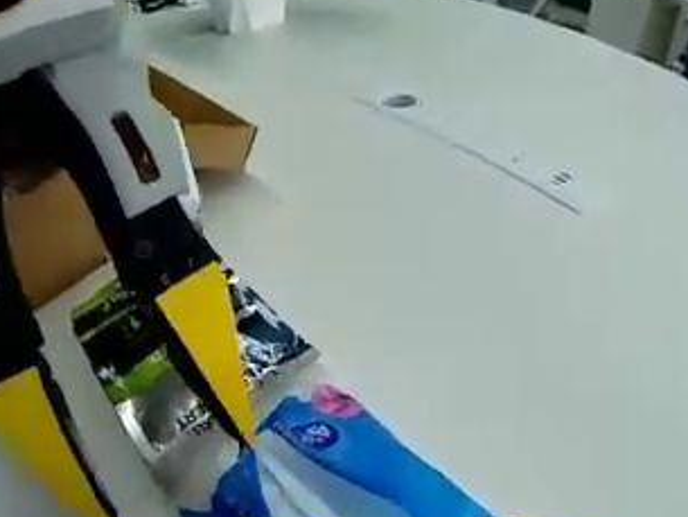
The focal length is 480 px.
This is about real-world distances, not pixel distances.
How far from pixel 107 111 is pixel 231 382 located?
87 mm

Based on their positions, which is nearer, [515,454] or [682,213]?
[515,454]

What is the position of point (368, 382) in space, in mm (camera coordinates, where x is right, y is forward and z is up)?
(13, 264, -70)

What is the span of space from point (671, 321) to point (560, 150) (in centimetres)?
23.3

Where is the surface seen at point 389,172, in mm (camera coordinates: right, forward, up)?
(39, 420, 77)

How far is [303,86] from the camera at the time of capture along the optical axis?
0.578 m

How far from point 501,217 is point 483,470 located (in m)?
0.213

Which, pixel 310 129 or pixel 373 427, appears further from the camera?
pixel 310 129

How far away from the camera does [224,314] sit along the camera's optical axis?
0.128 meters

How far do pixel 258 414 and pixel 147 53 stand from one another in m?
0.790

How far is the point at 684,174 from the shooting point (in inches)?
16.71

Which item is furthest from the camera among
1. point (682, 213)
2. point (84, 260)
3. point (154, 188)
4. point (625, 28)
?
point (625, 28)

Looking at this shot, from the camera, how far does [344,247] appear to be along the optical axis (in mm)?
349

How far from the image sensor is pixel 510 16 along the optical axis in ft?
2.884

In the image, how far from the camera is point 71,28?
0.108 m

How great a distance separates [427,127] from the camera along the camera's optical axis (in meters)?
0.482

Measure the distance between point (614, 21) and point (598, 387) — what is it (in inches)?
123.21

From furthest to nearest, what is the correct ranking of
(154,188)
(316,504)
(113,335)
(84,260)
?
(84,260) → (113,335) → (316,504) → (154,188)

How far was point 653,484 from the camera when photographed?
0.646 ft

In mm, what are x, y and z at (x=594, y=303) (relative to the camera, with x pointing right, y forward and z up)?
(172, 296, -28)

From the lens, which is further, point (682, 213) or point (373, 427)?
point (682, 213)

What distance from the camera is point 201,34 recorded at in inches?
32.60

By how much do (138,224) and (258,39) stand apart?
745mm
